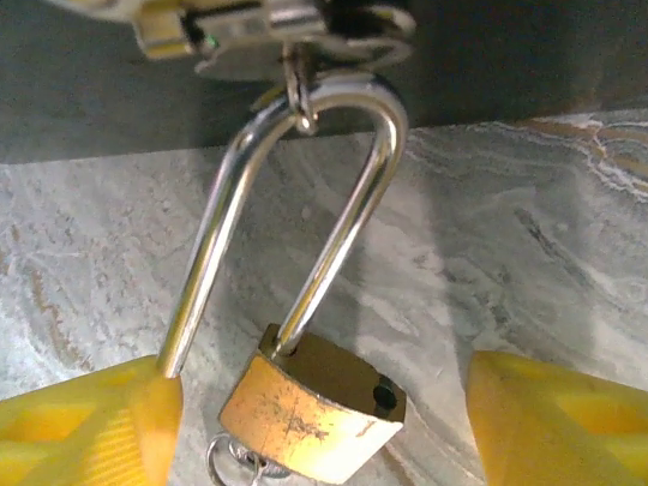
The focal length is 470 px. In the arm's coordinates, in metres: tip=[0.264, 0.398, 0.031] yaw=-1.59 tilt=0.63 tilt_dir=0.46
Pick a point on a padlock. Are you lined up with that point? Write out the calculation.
Padlock: at (306, 408)
Spot straight below the gripper: (326, 376)
Error right in the image ≈ 0.000 m
Error up in the image ≈ -0.003 m
Image right, in the arm's axes = (cos(yaw), sin(yaw)) = (cos(-1.59), sin(-1.59)) = (-0.019, -1.000)
Image up, in the arm's axes = (-sin(yaw), cos(yaw)) = (1.000, -0.019)
Move = error right · image right + error up · image up = 0.000 · (-0.019, -1.000) + (-0.003) · (1.000, -0.019) = (-0.003, 0.000) m
New position = tip + move = (0.264, 0.398) + (-0.003, 0.000) = (0.261, 0.398) m
Length of the move = √((-0.003)² + 0.000²) = 0.003 m
Lined up (within 0.02 m)? 0.003 < 0.02, so yes
